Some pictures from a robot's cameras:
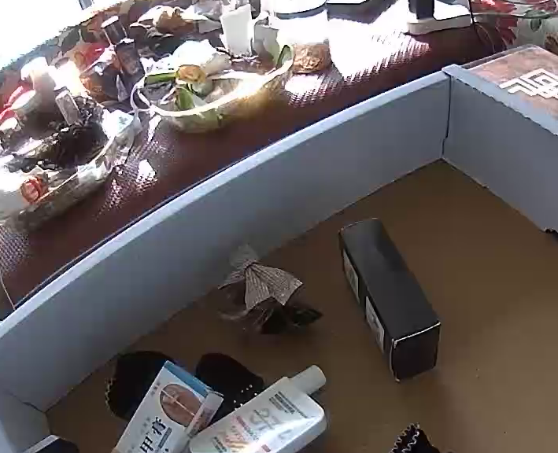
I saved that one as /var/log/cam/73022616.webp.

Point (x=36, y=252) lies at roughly 63.9 centimetres from the camera.
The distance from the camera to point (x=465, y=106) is 40.3 centimetres.
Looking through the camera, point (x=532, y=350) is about 30.4 centimetres away.
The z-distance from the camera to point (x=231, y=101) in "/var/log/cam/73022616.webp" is 66.9 centimetres.
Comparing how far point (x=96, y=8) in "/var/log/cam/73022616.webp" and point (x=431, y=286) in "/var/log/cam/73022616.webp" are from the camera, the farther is point (x=96, y=8) in "/var/log/cam/73022616.webp".
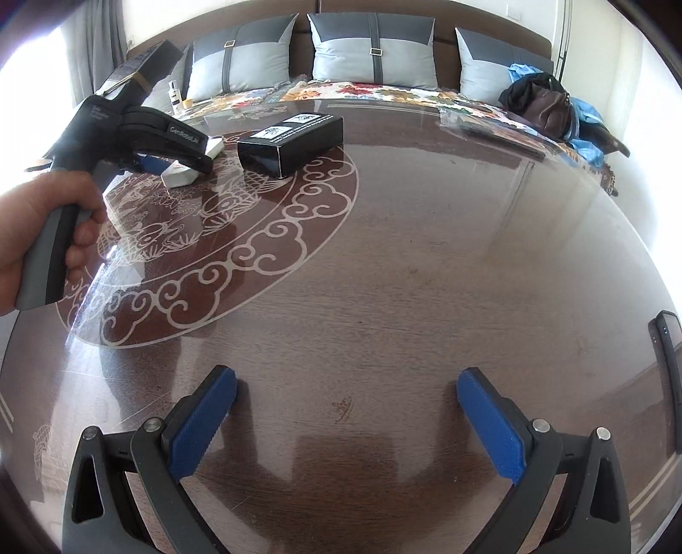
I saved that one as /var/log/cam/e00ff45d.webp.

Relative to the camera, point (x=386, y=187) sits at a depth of 20.6 centimetres.
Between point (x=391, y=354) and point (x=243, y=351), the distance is 7.2 centimetres.
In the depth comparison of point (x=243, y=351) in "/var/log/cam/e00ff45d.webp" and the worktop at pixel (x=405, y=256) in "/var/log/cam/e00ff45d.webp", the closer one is point (x=243, y=351) in "/var/log/cam/e00ff45d.webp".
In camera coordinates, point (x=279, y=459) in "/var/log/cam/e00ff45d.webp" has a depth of 9.2 centimetres.
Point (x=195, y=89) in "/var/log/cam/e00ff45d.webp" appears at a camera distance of 82.6 centimetres.
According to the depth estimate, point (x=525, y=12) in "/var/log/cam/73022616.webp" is 89.4 centimetres from the camera.
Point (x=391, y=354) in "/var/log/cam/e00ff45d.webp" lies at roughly 12.1 centimetres from the camera.
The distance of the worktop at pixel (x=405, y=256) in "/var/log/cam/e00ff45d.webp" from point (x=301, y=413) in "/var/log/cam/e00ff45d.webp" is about 10.8 centimetres.
